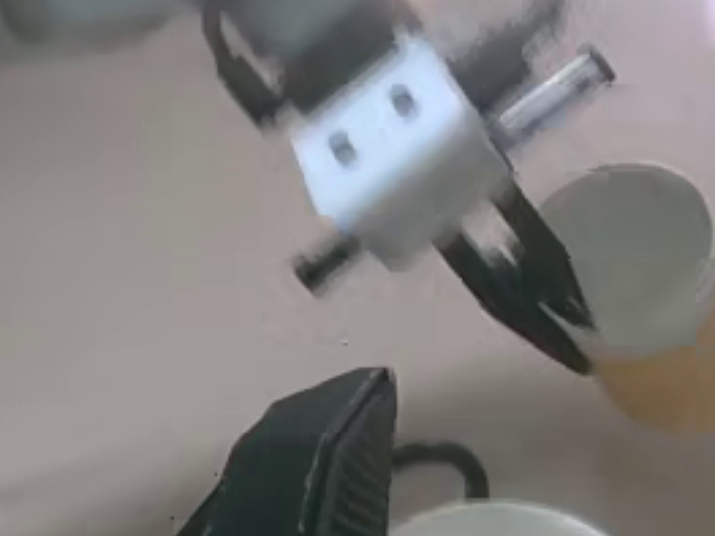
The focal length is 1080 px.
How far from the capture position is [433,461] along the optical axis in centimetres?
40.0

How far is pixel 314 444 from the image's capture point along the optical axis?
0.252 ft

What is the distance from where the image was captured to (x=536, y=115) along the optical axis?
313mm

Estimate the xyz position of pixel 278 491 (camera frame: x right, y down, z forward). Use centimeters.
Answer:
(-0.5, 1.5, 7.4)

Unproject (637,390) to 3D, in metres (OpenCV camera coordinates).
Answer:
(0.093, 0.041, 0.348)

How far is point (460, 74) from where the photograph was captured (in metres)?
0.31

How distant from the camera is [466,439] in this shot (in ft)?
1.33

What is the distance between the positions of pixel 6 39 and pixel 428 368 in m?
0.20

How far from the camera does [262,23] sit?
31.2 centimetres

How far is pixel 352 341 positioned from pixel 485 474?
93mm

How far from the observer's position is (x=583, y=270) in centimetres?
35.4

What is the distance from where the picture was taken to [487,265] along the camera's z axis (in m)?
0.34

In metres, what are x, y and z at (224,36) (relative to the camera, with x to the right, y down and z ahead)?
(-0.038, -0.068, 0.328)

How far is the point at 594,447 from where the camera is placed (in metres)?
0.40
